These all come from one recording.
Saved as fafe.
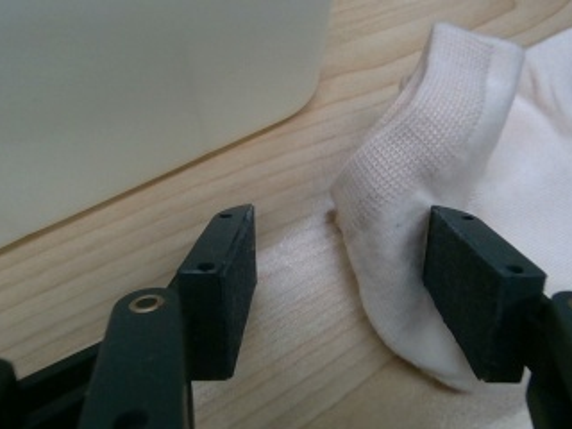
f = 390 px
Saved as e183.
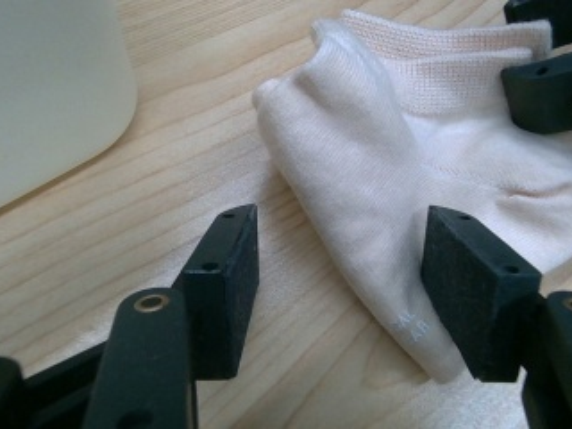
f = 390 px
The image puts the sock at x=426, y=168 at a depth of 0.101m.
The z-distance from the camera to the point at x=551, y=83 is 0.092m.
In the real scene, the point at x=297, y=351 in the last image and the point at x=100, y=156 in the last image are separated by 0.082m, point to point.
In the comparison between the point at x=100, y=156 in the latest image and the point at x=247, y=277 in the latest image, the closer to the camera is the point at x=247, y=277 in the latest image.
